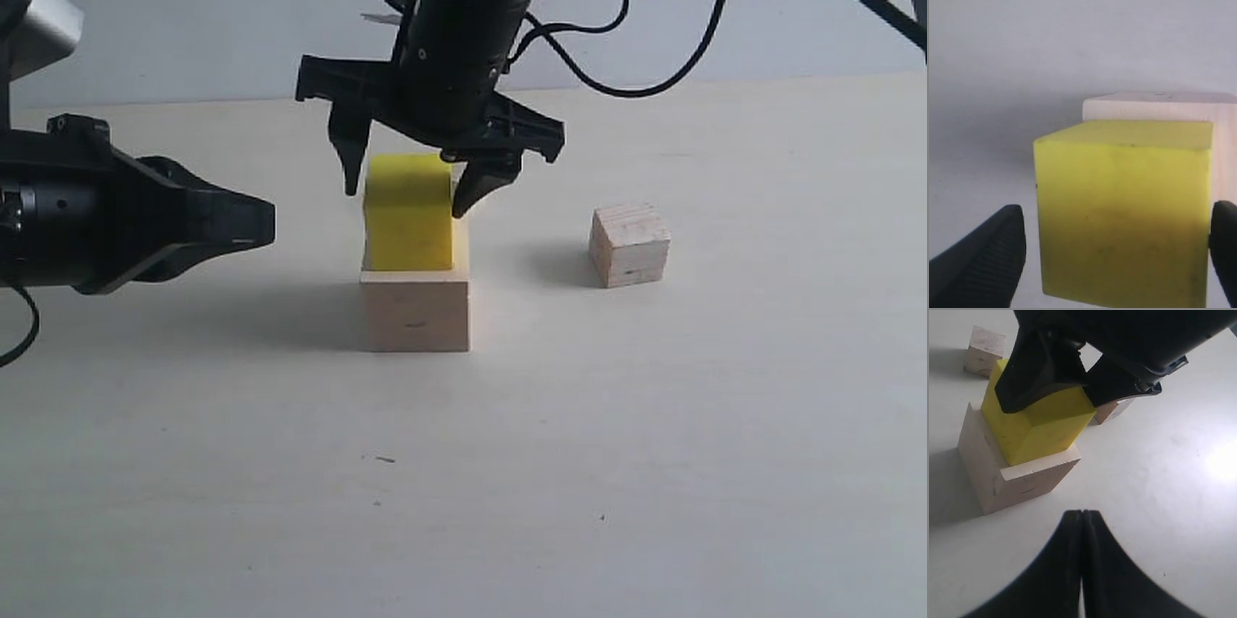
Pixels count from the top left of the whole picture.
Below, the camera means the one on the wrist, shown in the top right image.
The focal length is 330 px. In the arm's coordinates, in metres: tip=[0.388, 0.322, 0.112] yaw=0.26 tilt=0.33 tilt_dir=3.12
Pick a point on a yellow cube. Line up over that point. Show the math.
Yellow cube: at (1124, 214)
Going straight down, the gripper lands at: (1117, 228)
Gap right in the picture ≈ 0.005 m
Gap up in the picture ≈ 0.011 m
Picture right, in the arm's axes = (cos(yaw), sin(yaw)) = (cos(0.26), sin(0.26)) = (0.966, 0.257)
Picture up, in the arm's axes = (-sin(yaw), cos(yaw)) = (-0.257, 0.966)
Move = gap right * picture right + gap up * picture up = 0.005 * (0.966, 0.257) + 0.011 * (-0.257, 0.966) = (0.002, 0.012) m
Target = tip + move = (0.388, 0.322) + (0.002, 0.012) = (0.390, 0.334) m
Length of the move = sqrt(0.002^2 + 0.012^2) = 0.012 m
Lined up already (within 0.02 m)? 0.012 < 0.02, so yes
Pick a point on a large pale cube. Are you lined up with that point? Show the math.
Large pale cube: at (1187, 118)
Going straight down, the gripper lands at: (1117, 228)
Gap right in the picture ≈ 0.018 m
Gap up in the picture ≈ 0.032 m
Picture right, in the arm's axes = (cos(yaw), sin(yaw)) = (cos(0.26), sin(0.26)) = (0.966, 0.257)
Picture up, in the arm's axes = (-sin(yaw), cos(yaw)) = (-0.257, 0.966)
Move = gap right * picture right + gap up * picture up = 0.018 * (0.966, 0.257) + 0.032 * (-0.257, 0.966) = (0.009, 0.036) m
Target = tip + move = (0.388, 0.322) + (0.009, 0.036) = (0.397, 0.358) m
Length of the move = sqrt(0.009^2 + 0.036^2) = 0.037 m
Lined up (within 0.02 m)? 0.037 >= 0.02, so no
